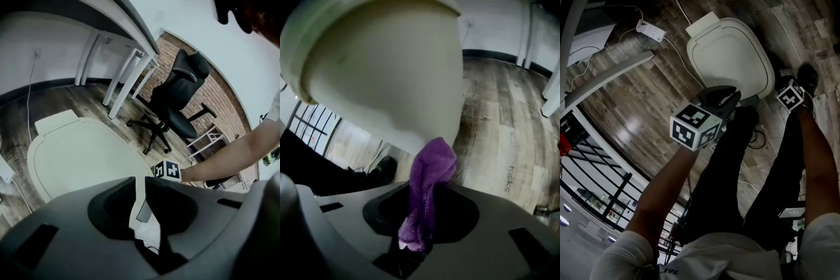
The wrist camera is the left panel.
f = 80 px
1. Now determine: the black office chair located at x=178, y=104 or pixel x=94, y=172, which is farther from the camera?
The black office chair located at x=178, y=104
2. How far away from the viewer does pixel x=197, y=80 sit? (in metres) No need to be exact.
0.72 metres
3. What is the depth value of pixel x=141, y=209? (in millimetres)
142 millimetres
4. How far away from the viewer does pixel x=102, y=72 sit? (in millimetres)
985 millimetres
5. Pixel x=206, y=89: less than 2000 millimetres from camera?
Yes
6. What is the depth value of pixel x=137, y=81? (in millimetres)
1397 millimetres
